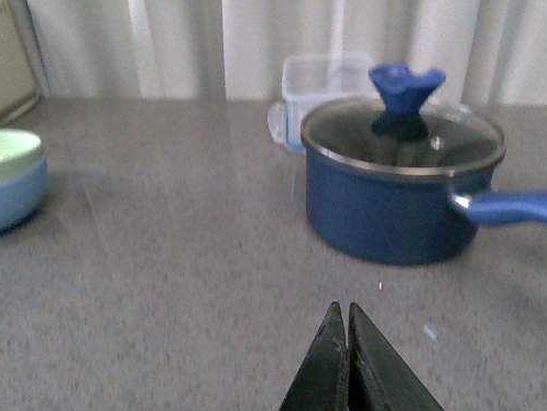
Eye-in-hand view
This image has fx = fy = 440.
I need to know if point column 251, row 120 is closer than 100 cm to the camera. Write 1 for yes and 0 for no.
1
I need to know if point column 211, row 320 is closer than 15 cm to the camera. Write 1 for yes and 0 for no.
0
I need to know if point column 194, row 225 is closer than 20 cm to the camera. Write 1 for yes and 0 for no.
0
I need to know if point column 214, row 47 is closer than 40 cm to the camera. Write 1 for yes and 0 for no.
0
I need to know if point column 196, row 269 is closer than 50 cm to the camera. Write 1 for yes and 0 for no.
1
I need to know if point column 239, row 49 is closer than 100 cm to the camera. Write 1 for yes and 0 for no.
1
